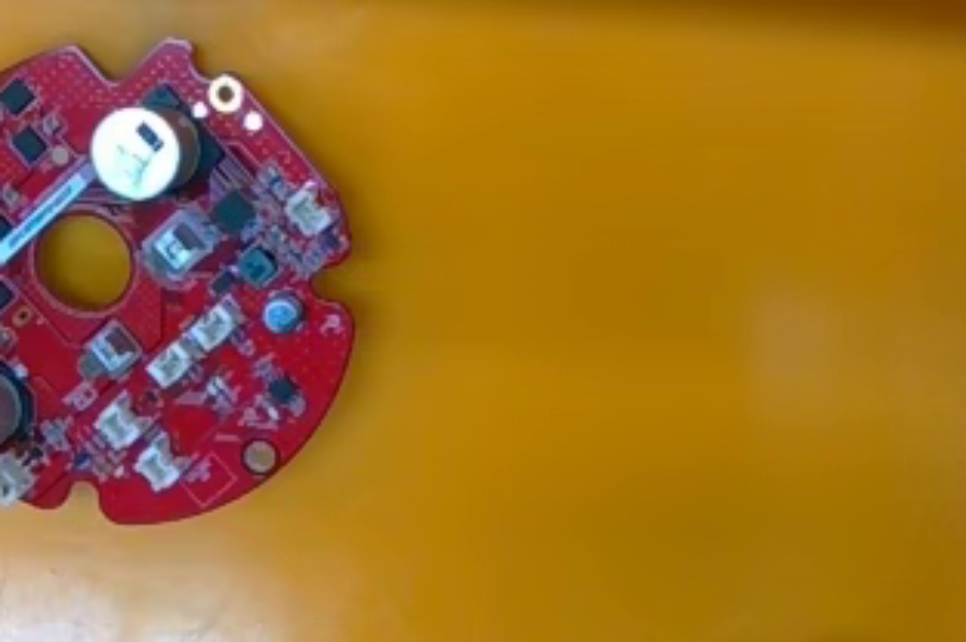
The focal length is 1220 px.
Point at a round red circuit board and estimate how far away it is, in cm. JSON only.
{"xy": [192, 381], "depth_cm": 23.6}
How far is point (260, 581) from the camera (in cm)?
26.7
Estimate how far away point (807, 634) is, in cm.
27.6
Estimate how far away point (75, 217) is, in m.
0.233
